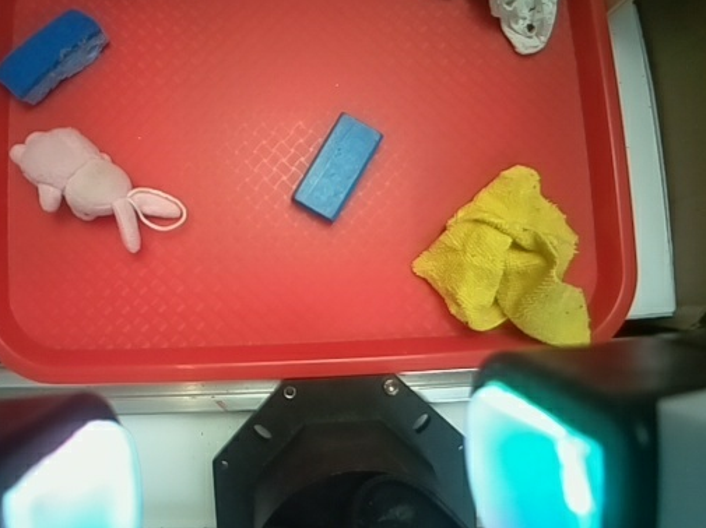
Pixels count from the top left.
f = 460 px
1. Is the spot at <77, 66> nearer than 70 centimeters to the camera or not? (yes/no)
Yes.
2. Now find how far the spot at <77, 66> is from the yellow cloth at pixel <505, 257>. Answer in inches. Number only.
11.5
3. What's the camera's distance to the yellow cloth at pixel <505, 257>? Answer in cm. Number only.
27.7
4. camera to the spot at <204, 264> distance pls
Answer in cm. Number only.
27.9
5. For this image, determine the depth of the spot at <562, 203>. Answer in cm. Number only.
30.6
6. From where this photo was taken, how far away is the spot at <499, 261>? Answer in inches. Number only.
10.8
